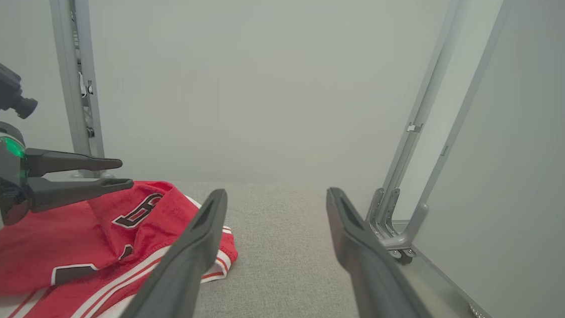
Prompt: How far does the point at [211, 316] sit from the garment located at [53, 254] in mm?
Response: 160 millimetres

Prompt: How far does the point at [77, 252] sit from the point at [478, 165] in mm?
Response: 908 millimetres

Prompt: How far does the point at [101, 120] sit from the point at [320, 232] in mm?
Response: 649 millimetres

Prompt: How far does the point at [506, 91] sit from the point at [215, 299] in mm?
Response: 841 millimetres

Prompt: What's the camera's distance to the garment located at [53, 254] in mm?
Response: 213 millimetres

